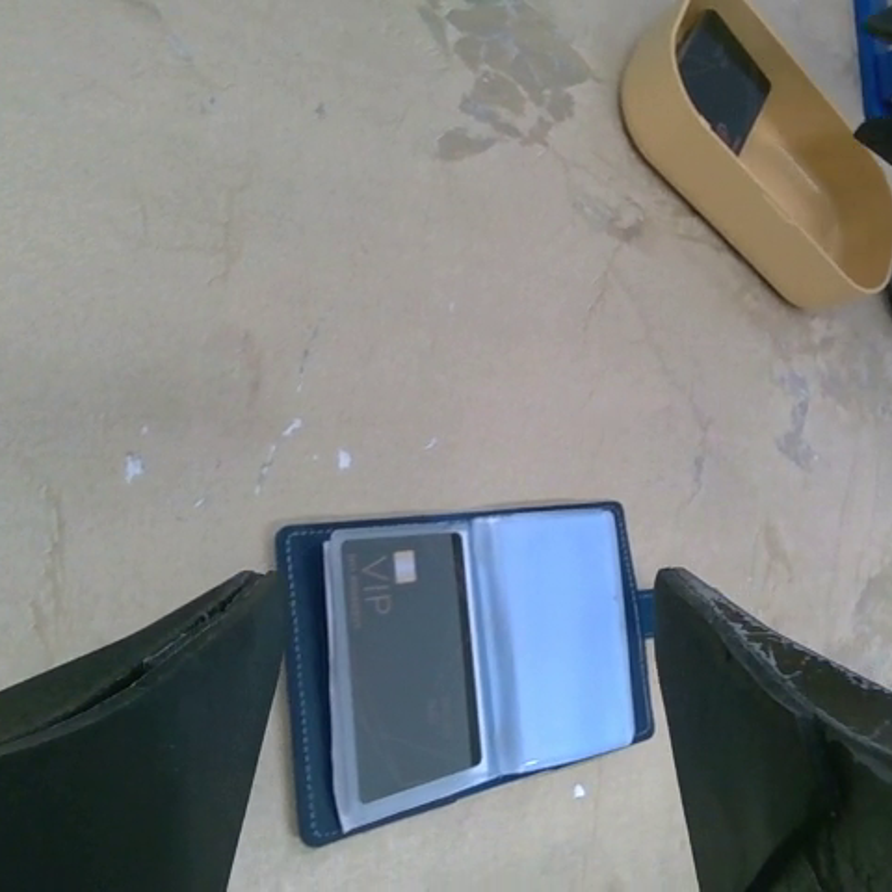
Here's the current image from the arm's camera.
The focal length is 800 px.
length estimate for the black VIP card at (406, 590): 0.09 metres.
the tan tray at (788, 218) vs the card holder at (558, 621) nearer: The card holder.
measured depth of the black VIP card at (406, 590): 0.28 metres.
